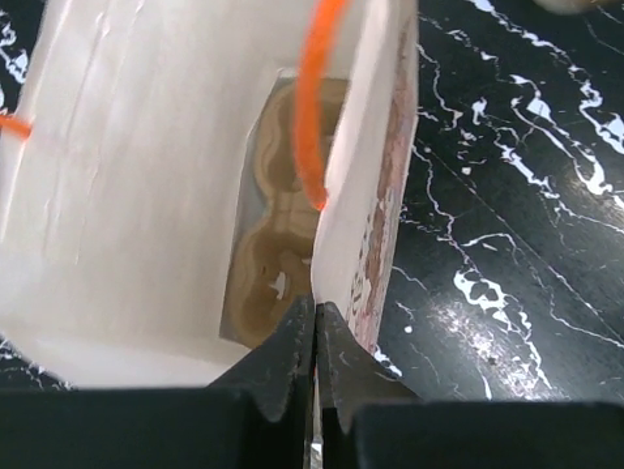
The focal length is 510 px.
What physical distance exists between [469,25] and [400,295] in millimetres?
241

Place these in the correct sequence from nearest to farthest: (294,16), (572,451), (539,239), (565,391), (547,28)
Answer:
(572,451) → (294,16) → (565,391) → (539,239) → (547,28)

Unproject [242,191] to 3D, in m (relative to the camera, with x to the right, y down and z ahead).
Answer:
(-0.053, -0.033, 0.393)

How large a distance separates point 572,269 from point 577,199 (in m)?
0.057

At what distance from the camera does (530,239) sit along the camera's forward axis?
1.294 feet

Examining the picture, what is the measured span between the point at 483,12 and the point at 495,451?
47.6cm

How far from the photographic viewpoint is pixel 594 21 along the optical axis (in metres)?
0.423

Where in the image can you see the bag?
(141,123)

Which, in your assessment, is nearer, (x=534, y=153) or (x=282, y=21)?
(x=282, y=21)

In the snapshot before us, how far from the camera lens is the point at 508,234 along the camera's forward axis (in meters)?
0.398

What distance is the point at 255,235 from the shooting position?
1.243ft

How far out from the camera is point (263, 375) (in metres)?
0.086

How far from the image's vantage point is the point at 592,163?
399 millimetres

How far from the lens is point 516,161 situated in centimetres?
40.8

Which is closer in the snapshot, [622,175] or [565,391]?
[565,391]

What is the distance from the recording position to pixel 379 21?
16.0cm

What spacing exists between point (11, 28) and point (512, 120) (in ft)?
1.568

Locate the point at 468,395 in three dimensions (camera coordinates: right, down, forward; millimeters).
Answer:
(118, 121, 378)
